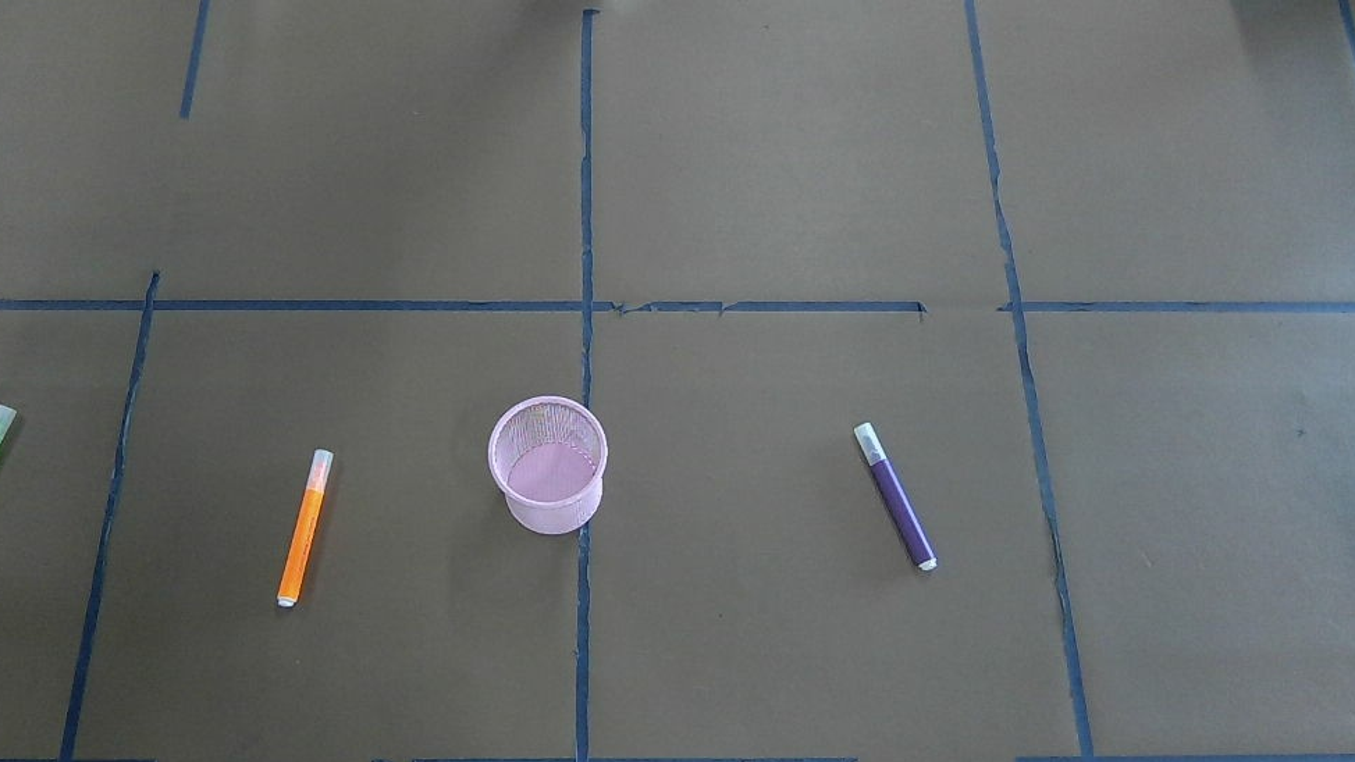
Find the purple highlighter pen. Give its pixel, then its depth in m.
(893, 495), 0.827 m
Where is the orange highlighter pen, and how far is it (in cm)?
(298, 554), 80.4 cm
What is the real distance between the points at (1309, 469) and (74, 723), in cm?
105.3
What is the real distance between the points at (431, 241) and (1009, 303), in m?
0.543
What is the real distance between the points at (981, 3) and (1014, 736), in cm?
74.1
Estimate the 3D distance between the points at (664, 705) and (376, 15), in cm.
75.2
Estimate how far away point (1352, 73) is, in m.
0.996
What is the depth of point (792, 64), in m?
0.997
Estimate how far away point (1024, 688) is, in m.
0.783
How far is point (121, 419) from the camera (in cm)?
85.5
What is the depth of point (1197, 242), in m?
0.932
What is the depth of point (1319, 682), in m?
0.787
